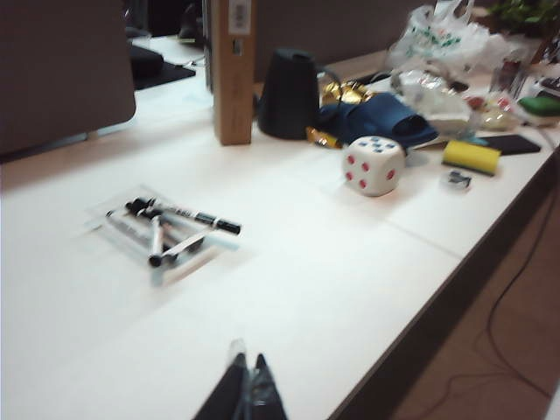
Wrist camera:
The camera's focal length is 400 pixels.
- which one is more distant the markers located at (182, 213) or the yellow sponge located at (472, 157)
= yellow sponge
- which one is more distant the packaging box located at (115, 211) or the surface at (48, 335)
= packaging box located at (115, 211)
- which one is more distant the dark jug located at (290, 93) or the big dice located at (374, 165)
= dark jug
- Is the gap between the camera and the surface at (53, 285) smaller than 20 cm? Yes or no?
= no
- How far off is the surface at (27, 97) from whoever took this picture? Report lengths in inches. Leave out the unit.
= 26.8
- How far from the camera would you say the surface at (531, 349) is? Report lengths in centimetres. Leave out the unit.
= 126.4
